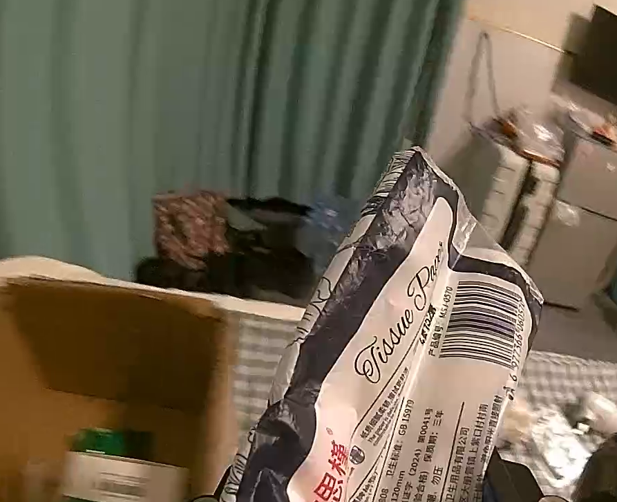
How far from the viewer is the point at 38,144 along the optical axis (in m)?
0.685

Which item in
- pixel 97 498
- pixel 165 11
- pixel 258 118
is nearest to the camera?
pixel 97 498

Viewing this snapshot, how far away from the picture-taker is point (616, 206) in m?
1.405

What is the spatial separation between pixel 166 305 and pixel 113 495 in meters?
0.142

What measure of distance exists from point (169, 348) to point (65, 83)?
2.240 ft

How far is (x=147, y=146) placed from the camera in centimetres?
116.8

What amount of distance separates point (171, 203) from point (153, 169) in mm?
250

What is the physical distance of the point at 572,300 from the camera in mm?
1646

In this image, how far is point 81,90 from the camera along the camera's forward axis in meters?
0.764

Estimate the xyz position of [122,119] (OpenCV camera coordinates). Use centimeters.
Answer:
(-47.2, -33.7, 96.7)

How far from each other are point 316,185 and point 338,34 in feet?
2.376

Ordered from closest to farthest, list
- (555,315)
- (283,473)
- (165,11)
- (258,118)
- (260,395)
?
(283,473), (260,395), (165,11), (555,315), (258,118)

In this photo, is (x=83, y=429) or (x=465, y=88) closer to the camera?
(x=83, y=429)

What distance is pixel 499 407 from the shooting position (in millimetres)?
96

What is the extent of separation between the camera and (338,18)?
1.661 meters

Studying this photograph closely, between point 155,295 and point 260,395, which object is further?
point 260,395

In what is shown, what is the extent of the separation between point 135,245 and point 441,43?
142.6cm

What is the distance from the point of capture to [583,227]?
57.68 inches

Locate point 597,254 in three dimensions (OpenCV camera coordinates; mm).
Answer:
(1213, -24, 1510)

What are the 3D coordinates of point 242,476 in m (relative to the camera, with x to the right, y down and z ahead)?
(-0.014, 0.041, 0.071)

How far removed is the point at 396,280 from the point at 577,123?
180.1 cm

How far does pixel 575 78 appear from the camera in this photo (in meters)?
1.505

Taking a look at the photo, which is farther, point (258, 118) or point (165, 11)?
point (258, 118)
